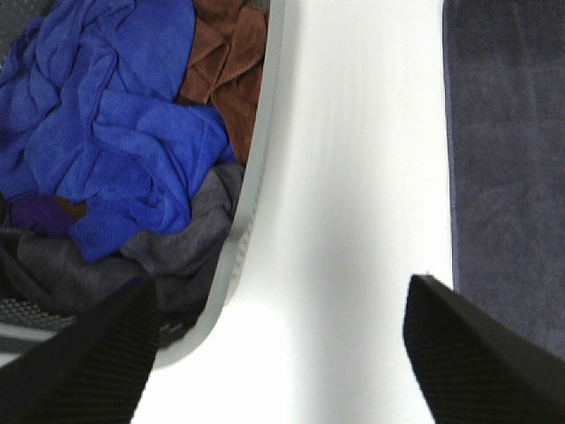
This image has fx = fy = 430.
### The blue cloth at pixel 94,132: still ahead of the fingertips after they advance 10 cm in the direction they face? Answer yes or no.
yes

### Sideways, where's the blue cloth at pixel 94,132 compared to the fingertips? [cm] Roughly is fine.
17 to the left

